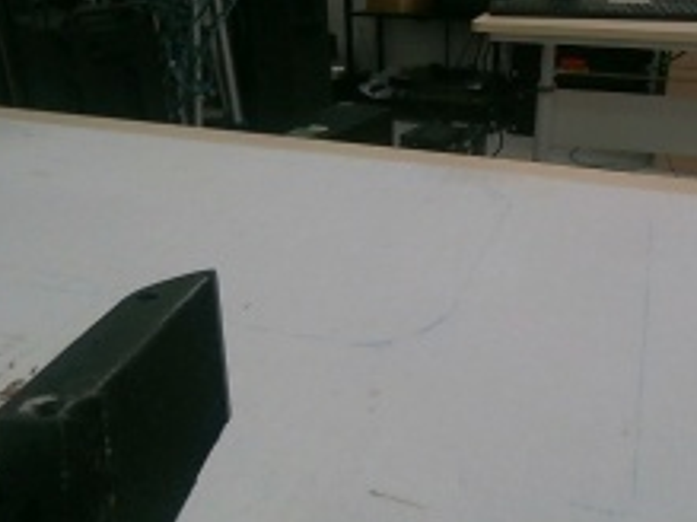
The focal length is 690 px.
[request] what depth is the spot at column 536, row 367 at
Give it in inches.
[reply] 9.0 inches.
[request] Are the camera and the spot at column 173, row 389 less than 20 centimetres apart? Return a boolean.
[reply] True
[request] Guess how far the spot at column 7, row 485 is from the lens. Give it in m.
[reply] 0.067 metres.
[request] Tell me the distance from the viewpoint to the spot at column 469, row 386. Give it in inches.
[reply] 8.7 inches.
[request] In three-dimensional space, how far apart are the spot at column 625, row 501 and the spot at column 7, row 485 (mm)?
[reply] 153 millimetres.
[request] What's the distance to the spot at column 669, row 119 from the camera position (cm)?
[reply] 159.6 centimetres.
